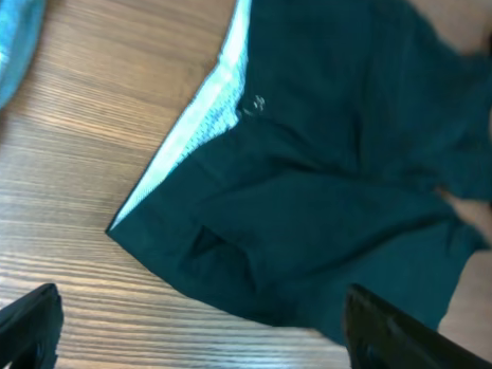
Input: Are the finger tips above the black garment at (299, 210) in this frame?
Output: no
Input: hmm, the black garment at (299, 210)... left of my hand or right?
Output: right
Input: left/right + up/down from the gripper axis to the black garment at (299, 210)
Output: 0.117 metres to the right, 0.148 metres down
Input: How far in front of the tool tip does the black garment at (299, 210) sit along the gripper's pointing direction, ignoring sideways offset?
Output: 0.291 metres
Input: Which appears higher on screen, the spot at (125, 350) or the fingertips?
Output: the fingertips
